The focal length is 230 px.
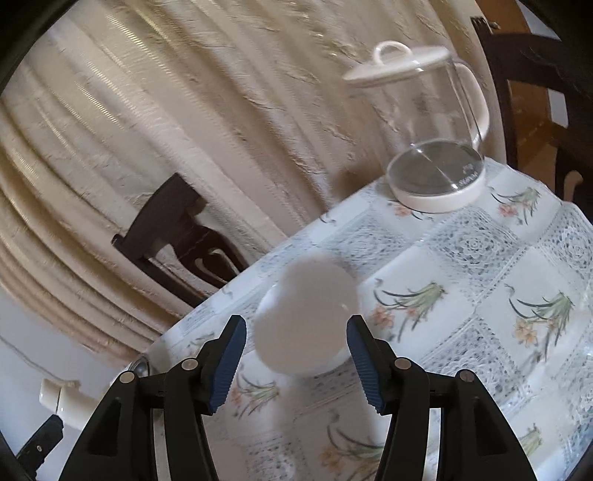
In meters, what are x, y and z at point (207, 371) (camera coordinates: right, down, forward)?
(-0.033, 0.041, 0.073)

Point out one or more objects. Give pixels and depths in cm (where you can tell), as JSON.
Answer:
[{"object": "tablecloth", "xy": [463, 296], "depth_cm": 16.8}, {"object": "white lid", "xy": [413, 62]}]

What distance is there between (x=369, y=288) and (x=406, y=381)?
0.579 ft

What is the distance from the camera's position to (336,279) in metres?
0.204

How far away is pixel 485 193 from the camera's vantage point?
8.10 inches

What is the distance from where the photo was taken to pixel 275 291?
0.774 feet

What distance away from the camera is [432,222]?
234 millimetres

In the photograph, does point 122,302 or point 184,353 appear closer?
point 184,353

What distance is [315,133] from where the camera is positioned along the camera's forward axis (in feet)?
1.681

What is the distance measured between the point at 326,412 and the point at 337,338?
0.261 feet

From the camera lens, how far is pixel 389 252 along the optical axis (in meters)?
0.249

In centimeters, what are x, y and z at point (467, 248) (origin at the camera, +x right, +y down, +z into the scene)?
(17.5, -1.2, 18.9)

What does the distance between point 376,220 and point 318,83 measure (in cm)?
41.8

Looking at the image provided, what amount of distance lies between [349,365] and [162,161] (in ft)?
2.008

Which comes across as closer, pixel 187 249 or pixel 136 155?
pixel 136 155

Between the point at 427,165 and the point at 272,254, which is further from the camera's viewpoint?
the point at 272,254

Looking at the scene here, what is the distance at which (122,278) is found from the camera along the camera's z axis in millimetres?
616

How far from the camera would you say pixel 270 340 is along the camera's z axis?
0.662ft
